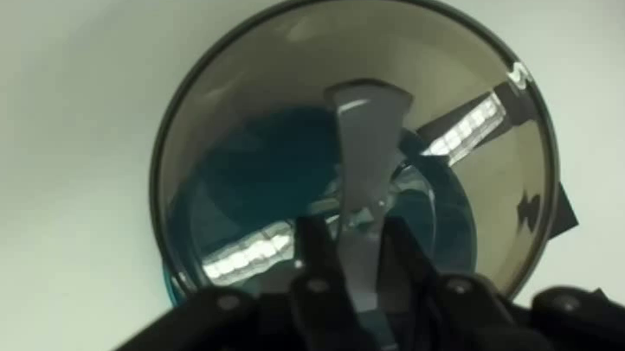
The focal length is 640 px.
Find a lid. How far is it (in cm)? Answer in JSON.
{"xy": [357, 113], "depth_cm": 16.1}
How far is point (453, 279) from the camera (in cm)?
12.9
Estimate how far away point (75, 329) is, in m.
0.274
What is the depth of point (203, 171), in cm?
18.3
